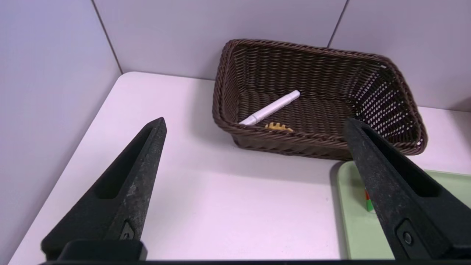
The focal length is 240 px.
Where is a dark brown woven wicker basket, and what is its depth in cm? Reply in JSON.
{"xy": [350, 85], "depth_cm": 45.2}
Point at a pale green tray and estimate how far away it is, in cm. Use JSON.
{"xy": [367, 243], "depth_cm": 32.7}
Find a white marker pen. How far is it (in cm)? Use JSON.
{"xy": [254, 119], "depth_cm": 40.4}
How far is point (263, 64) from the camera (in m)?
0.439
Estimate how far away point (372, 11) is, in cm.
36.1
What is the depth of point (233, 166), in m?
0.389
